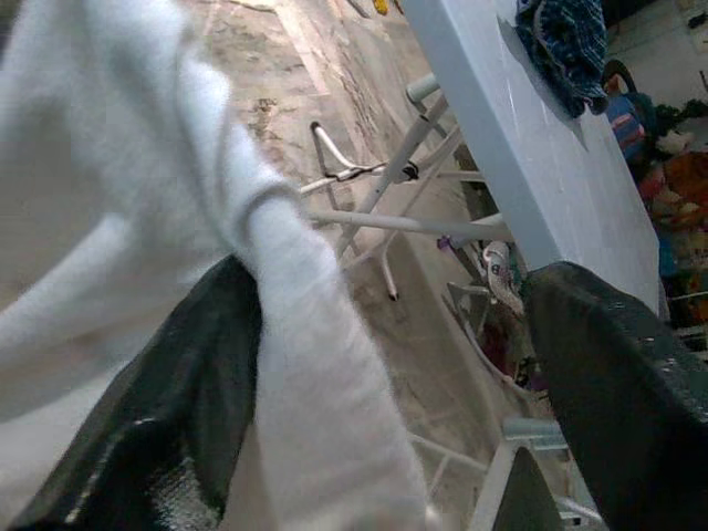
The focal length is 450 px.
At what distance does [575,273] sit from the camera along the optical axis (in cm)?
9.0

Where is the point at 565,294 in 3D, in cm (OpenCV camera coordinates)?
(3.9, 0.7, 8.3)

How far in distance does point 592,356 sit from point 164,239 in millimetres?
82

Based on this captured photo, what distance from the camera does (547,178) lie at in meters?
0.528

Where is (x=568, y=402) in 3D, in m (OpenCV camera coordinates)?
(0.040, 0.026, 0.083)

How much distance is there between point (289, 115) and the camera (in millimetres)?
1253

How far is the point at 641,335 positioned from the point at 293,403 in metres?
0.059

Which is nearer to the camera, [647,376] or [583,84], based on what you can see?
[647,376]

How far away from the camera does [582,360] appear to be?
77 millimetres

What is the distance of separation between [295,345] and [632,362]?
0.054 m

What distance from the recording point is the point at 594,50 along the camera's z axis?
0.643m

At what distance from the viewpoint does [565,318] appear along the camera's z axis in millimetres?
82

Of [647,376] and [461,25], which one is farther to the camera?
[461,25]

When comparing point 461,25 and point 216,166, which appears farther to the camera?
point 461,25

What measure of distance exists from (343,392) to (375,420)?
10 millimetres

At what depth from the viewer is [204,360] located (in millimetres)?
65

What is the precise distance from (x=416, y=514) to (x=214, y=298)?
6.3cm

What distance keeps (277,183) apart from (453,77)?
449 millimetres

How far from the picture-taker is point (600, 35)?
2.063ft

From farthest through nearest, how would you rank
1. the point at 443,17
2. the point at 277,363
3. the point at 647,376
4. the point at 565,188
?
the point at 565,188
the point at 443,17
the point at 277,363
the point at 647,376

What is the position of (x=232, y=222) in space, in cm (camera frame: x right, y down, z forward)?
(-2.2, -0.7, 8.2)

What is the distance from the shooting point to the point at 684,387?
58mm

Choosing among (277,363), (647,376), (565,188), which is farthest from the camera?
(565,188)
